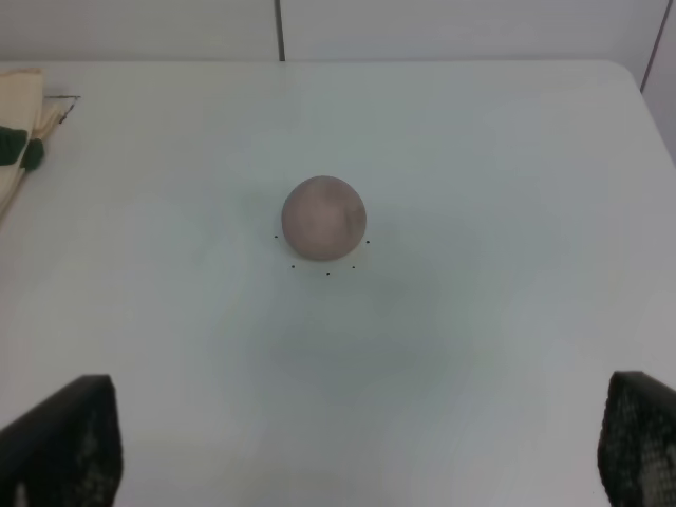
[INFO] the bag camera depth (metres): 0.62
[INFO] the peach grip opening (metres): 0.07
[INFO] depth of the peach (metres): 0.47
